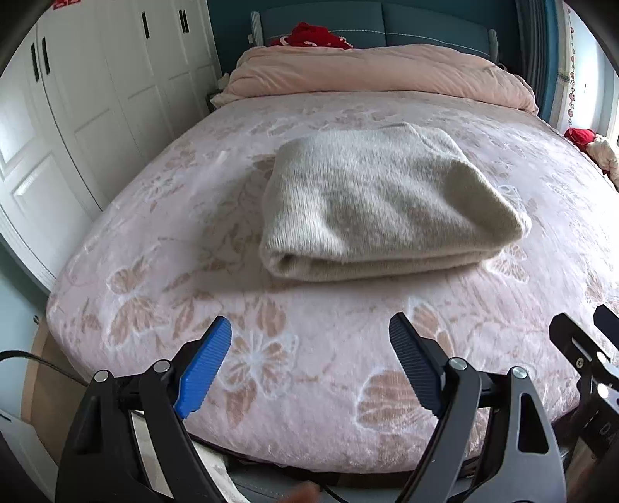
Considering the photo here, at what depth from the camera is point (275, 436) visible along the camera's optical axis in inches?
5.11

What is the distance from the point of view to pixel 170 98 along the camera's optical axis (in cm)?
110.1

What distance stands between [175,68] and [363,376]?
1867 millimetres

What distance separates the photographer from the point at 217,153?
0.443 meters

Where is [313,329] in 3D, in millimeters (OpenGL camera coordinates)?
(3, -62, -183)

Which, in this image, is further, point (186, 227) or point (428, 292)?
point (186, 227)

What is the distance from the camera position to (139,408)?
2.11 inches

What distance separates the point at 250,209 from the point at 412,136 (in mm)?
234

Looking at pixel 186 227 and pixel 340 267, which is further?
pixel 186 227

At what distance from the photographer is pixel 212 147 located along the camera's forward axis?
1.543ft

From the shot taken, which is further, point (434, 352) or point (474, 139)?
point (474, 139)

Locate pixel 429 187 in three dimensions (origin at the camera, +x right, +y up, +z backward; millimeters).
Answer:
(117, 63, -205)

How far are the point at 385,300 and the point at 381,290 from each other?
0.011m

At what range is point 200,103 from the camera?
142.5 centimetres

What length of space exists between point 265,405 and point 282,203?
0.536ft

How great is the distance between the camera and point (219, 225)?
281 mm

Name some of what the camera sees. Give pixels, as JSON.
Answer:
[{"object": "teal padded headboard", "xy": [387, 23]}]

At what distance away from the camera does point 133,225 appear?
0.304 m
